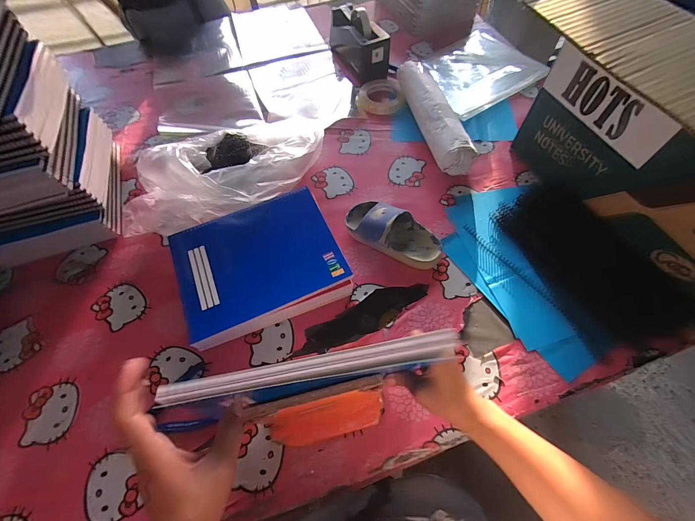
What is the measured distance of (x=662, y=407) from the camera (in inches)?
47.96

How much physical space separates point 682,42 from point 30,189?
0.893m

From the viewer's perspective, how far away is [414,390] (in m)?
0.376

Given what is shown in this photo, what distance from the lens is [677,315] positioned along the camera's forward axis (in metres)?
0.454

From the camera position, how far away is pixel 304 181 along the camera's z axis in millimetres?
645

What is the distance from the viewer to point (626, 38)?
34.0cm

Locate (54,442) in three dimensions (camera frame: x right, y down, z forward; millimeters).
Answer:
(-403, 250, 432)

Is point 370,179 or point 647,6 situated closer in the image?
point 647,6

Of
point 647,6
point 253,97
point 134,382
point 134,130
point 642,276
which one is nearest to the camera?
point 134,382

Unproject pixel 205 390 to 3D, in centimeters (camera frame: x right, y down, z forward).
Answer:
(-11.5, 10.4, 25.4)

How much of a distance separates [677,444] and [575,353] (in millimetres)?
1250

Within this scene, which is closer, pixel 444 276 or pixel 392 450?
pixel 392 450

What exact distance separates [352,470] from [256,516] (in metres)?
0.127

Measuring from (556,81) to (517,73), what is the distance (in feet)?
1.156

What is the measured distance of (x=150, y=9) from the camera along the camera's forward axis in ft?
3.074

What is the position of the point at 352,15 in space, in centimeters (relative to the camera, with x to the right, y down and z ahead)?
(1.2, -60.5, 77.6)

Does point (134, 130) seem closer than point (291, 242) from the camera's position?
No

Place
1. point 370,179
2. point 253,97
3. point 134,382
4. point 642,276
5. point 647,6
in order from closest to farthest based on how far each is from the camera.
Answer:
point 134,382, point 647,6, point 642,276, point 370,179, point 253,97

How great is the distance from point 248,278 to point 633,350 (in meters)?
0.591

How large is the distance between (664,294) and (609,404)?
3.444ft

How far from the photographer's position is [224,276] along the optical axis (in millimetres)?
493

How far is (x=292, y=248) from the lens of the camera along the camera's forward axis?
0.519 metres

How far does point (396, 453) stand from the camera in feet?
1.337
